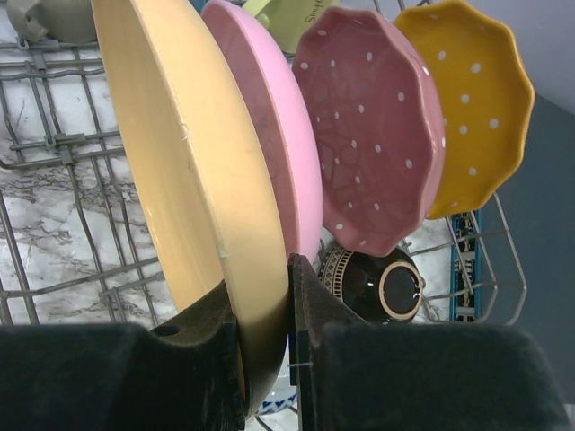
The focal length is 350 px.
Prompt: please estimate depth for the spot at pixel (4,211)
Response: ~26.7 cm

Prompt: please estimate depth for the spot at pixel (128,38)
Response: ~18.0 cm

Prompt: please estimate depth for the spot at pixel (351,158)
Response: ~30.2 cm

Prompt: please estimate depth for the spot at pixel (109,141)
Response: ~30.9 cm

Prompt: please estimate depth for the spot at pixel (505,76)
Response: ~26.6 cm

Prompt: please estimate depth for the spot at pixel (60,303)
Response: ~27.3 cm

